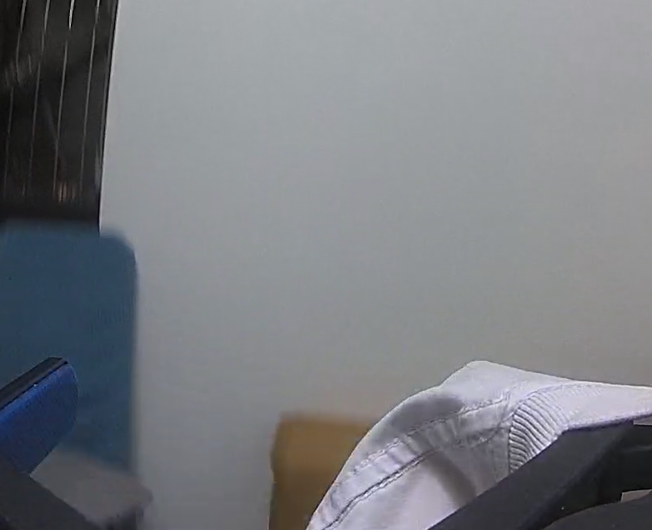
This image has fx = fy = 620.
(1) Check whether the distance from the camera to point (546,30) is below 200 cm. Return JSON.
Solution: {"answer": true}
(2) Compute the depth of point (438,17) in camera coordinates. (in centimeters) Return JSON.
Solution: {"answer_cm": 110.2}
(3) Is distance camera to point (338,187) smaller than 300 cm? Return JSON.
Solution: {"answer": true}
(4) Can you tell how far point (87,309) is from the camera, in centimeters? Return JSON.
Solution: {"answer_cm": 118.9}
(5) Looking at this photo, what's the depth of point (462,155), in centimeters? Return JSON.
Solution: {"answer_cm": 111.6}
